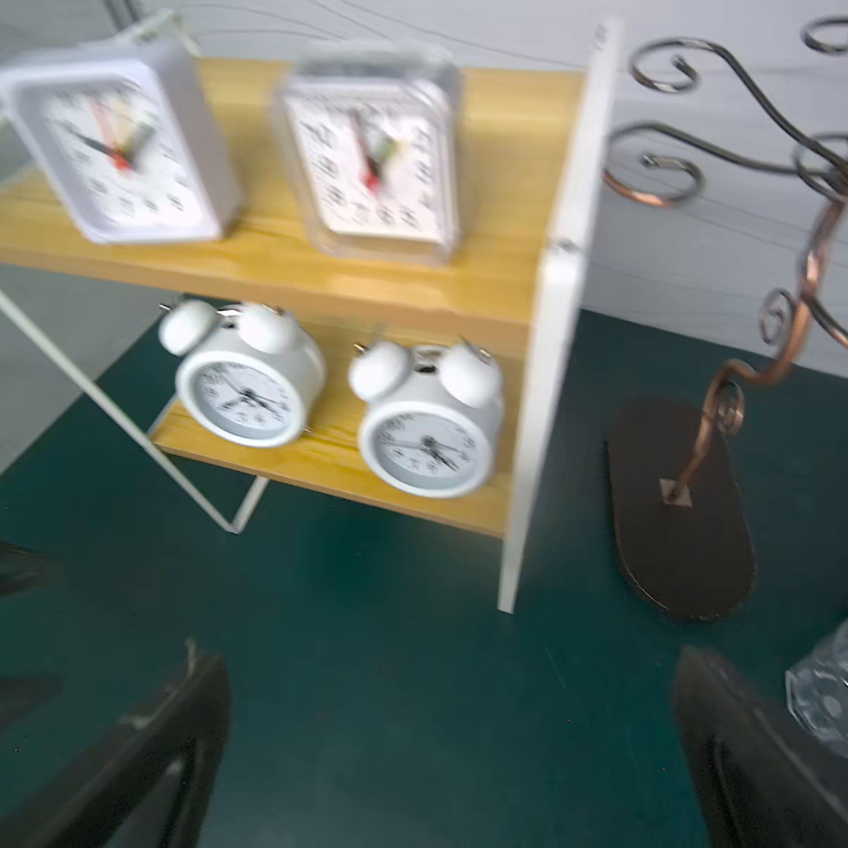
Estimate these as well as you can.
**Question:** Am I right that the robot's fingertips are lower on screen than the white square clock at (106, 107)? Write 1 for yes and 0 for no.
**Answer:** 1.

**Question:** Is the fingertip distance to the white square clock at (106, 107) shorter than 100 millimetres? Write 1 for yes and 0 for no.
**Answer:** 0

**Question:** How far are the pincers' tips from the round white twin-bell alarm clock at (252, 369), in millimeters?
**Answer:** Distance from the claw tips to the round white twin-bell alarm clock at (252, 369) is estimated at 248 millimetres.

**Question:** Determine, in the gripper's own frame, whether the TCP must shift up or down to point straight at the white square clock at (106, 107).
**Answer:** In the gripper's own frame, pointing straight at the white square clock at (106, 107) requires the gripper to move up.

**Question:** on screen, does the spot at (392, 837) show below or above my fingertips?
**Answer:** The spot at (392, 837) appears below the fingertips in the shot.

